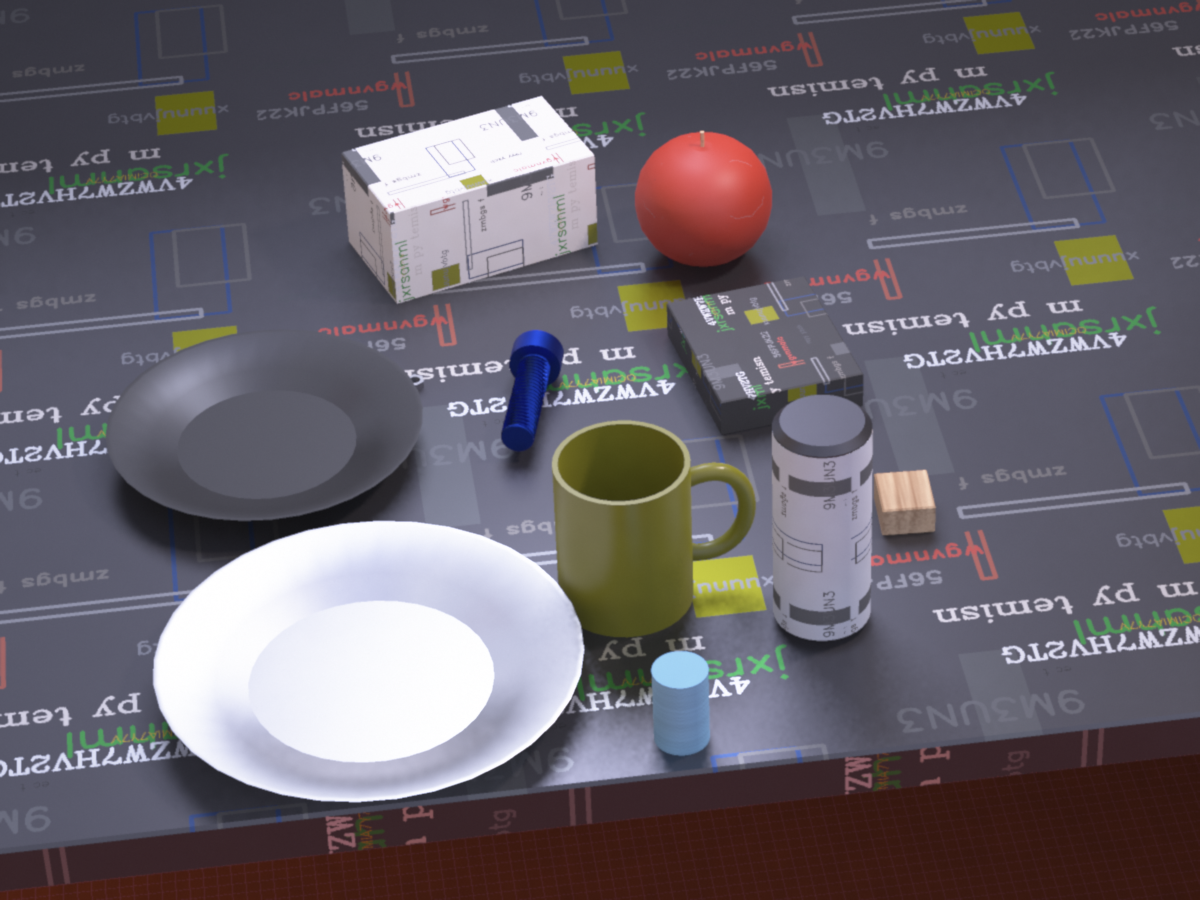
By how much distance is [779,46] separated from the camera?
256.7cm

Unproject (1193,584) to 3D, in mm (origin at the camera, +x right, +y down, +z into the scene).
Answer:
(326, 74, 2105)

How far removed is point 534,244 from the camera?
7.756 ft

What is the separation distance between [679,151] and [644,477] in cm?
29.9

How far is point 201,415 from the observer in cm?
225.2

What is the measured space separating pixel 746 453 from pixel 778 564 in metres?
0.167

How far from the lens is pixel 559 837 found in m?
3.057

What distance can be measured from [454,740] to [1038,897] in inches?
42.31

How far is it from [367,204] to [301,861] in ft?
2.813

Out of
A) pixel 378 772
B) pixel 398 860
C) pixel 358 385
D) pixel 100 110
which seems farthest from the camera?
pixel 398 860

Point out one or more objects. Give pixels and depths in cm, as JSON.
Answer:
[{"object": "mug", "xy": [633, 525], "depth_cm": 203.8}]

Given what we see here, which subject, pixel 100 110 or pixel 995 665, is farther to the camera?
pixel 100 110

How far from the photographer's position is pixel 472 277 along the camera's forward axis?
2.357m

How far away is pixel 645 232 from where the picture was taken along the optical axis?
234.7 centimetres

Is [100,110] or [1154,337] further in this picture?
[100,110]

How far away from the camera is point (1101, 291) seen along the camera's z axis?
2.329m

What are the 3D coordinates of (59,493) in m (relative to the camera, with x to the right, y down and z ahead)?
(-0.311, 0.025, 2.204)

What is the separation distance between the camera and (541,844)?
3.051m
